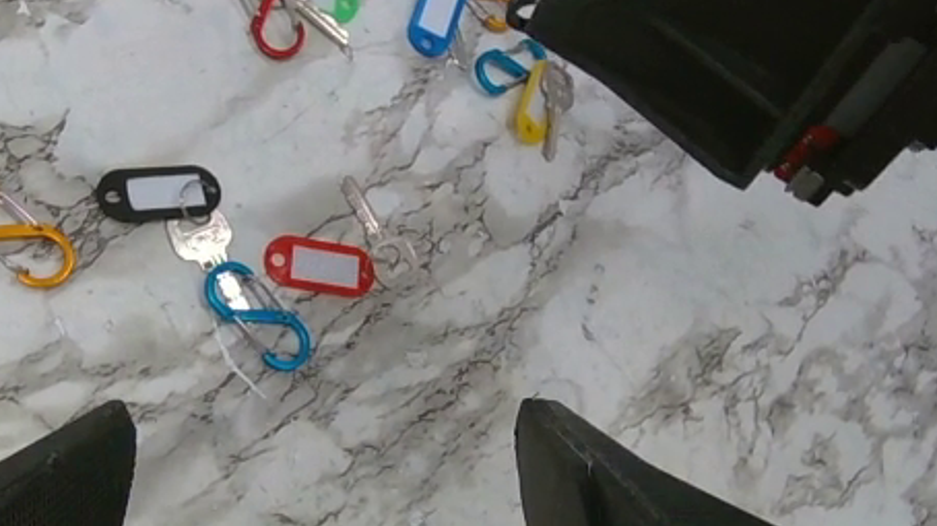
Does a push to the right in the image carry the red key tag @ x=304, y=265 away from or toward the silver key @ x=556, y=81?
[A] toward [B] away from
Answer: [A] toward
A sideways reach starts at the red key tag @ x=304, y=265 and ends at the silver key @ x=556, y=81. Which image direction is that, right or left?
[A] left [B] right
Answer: [B] right
